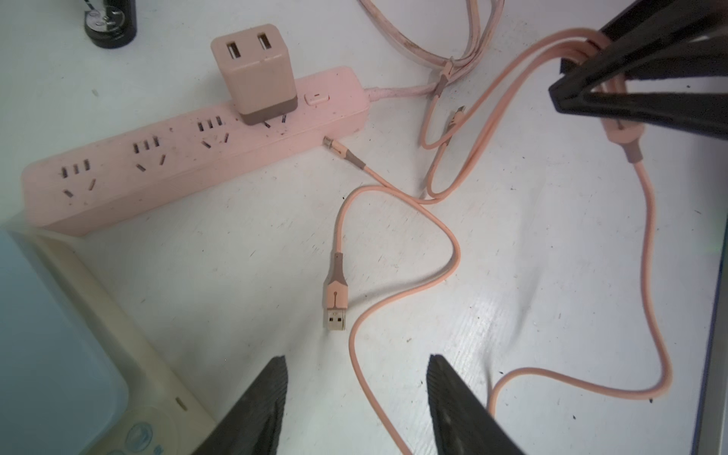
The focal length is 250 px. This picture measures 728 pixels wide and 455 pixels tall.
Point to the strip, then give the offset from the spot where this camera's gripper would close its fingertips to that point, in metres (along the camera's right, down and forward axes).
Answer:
[177,157], offset (-0.122, -0.092, 0.076)

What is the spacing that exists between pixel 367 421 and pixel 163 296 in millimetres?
155

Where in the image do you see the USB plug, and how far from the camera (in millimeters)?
(336, 311), 178 millimeters

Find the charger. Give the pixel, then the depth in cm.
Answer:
(256,75), 15.2 cm

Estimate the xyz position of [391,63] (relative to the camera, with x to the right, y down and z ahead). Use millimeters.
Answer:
(31, -147, 249)

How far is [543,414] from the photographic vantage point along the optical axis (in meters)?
0.175

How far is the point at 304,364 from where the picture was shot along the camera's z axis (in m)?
0.168

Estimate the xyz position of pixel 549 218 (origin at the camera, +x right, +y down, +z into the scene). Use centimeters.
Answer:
(16.3, -0.4, 21.9)

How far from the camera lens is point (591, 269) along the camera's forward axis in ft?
0.686

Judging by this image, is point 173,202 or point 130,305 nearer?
point 130,305

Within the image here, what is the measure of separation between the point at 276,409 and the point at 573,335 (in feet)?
0.717

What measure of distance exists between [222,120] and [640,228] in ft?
1.170

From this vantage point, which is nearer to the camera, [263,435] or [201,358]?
[263,435]

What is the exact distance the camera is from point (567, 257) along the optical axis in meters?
0.210

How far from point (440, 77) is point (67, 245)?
12.68 inches

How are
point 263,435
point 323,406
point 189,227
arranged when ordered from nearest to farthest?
point 263,435, point 323,406, point 189,227

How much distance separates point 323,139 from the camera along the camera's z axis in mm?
208

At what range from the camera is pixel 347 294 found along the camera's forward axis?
181 mm

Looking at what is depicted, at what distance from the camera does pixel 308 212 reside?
0.648 feet

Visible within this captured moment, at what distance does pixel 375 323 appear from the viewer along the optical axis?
0.590 feet
